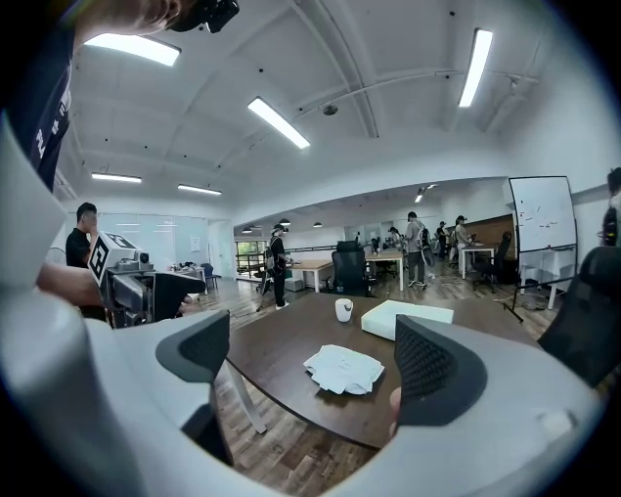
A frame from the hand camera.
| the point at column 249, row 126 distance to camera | 246.1 centimetres |
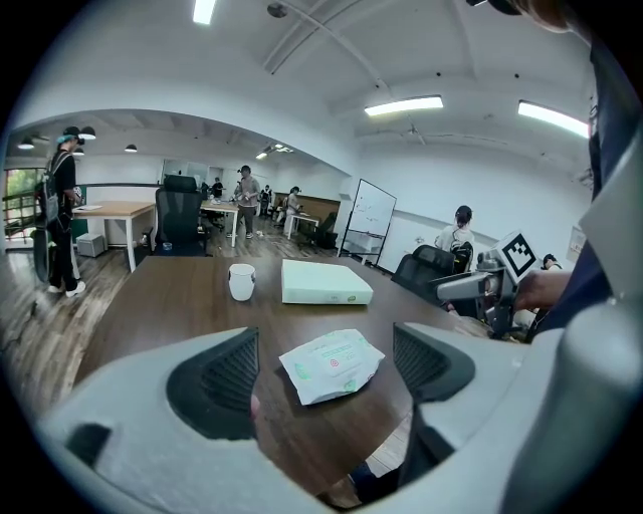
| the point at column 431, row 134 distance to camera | 213.7 centimetres |
